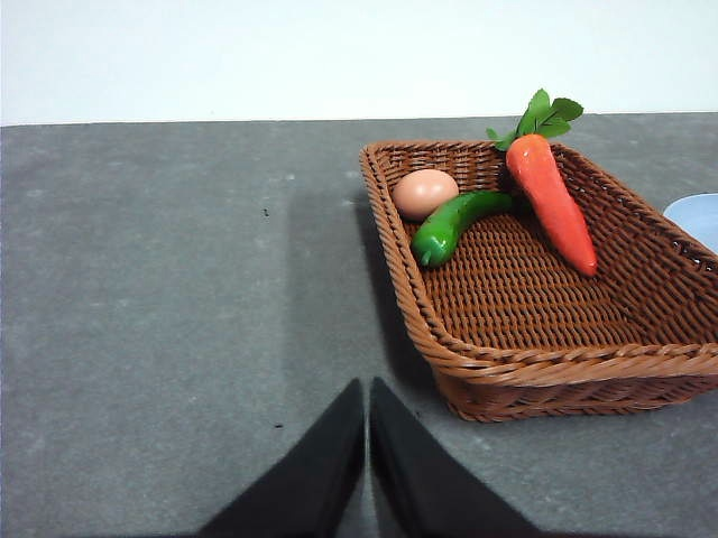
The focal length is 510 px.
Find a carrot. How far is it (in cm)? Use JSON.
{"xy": [552, 198], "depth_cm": 40.3}
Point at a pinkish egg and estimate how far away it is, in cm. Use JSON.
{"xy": [424, 192], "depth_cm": 41.9}
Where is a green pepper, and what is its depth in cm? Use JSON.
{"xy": [454, 222], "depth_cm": 38.3}
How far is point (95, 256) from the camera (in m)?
0.399
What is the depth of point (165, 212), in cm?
46.5
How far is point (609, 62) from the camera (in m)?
0.768
